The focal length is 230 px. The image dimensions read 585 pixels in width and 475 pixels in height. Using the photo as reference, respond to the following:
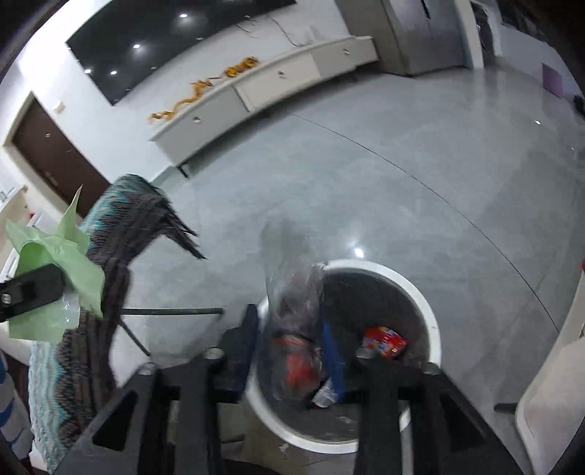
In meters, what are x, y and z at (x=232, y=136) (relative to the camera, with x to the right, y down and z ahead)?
(-0.427, -0.903, 1.502)

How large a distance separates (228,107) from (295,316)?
153.9cm

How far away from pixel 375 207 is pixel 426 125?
1.990ft

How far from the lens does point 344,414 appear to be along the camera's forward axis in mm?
248

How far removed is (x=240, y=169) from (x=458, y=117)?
3.982ft

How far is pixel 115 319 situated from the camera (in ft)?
0.702

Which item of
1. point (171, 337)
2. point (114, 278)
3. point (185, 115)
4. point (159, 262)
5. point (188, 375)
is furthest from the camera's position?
point (185, 115)

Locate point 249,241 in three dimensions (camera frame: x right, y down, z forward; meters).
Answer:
(-0.140, -0.048, 0.794)

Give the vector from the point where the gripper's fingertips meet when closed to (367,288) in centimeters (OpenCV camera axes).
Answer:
(11.0, 1.1, 17.5)

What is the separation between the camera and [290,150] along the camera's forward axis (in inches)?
40.92

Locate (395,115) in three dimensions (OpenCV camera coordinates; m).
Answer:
(0.551, -0.722, 0.898)

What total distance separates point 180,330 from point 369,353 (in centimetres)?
78.4

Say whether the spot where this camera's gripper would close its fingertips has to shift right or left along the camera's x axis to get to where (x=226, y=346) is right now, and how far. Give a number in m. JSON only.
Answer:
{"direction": "left", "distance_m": 0.027}

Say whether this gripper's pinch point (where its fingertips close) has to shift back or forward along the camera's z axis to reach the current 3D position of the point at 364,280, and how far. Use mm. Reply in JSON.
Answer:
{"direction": "forward", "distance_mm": 165}

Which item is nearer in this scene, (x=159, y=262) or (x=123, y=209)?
(x=123, y=209)

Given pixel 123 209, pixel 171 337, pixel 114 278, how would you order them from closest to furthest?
pixel 114 278
pixel 123 209
pixel 171 337

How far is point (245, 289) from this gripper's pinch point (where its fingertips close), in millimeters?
576

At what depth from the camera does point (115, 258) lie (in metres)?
0.247

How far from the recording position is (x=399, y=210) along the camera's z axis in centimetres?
61.6

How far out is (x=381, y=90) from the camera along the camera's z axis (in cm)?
112.8

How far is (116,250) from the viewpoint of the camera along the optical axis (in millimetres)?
263

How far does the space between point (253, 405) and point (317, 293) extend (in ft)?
0.712

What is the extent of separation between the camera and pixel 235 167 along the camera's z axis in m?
1.170

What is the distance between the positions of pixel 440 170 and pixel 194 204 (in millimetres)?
1172

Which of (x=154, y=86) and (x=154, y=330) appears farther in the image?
(x=154, y=86)

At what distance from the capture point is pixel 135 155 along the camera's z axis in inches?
53.55

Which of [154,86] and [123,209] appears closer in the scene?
[123,209]
